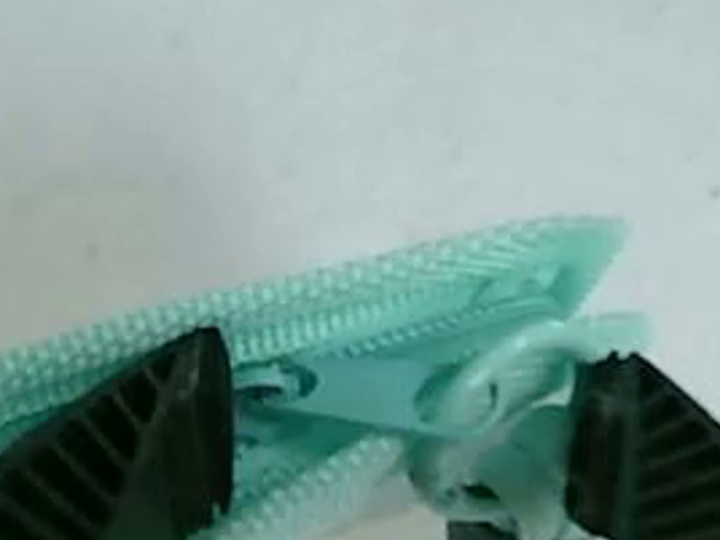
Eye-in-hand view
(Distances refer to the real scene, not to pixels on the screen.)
Euclidean distance pixel (619, 36) to pixel (302, 401): 21.3 centimeters
pixel (202, 79) depth: 31.3 centimeters
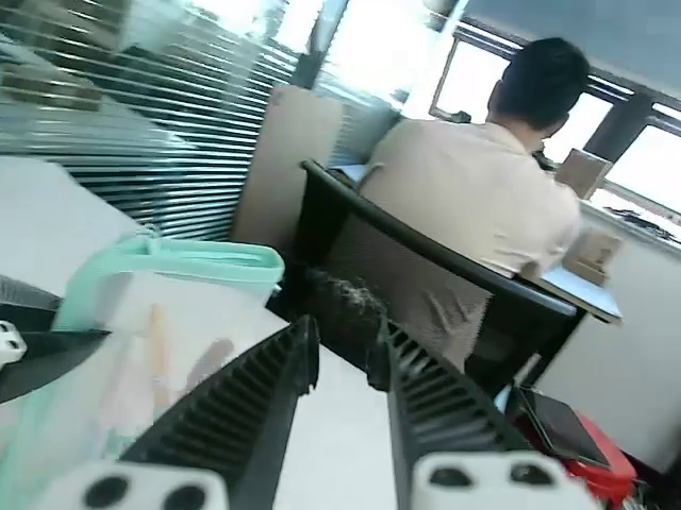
Euclidean distance pixel (138, 173) to pixel (285, 378): 103.8 centimeters
pixel (285, 378) depth: 11.0 centimeters
